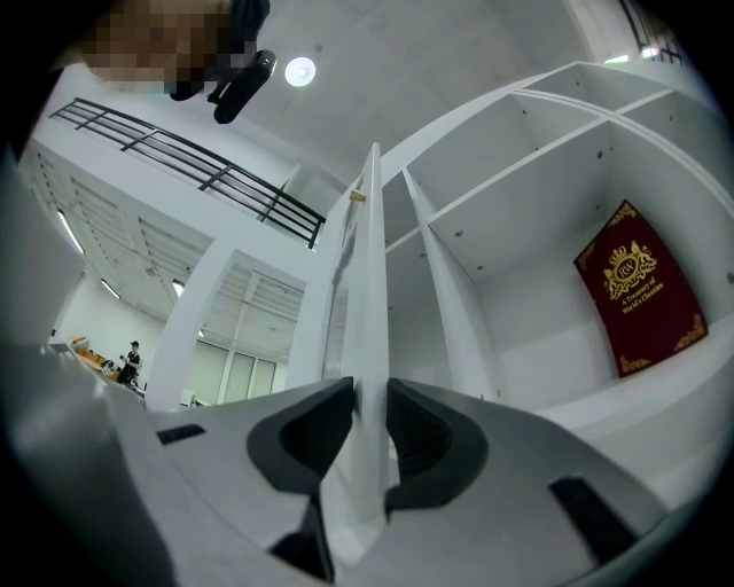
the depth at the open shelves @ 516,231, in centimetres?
27 centimetres

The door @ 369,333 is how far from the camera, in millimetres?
123 millimetres

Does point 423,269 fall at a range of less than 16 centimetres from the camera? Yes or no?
No

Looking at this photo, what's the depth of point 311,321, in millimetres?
1237 millimetres

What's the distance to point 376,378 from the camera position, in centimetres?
11 centimetres

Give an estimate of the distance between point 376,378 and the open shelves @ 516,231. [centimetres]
38 centimetres

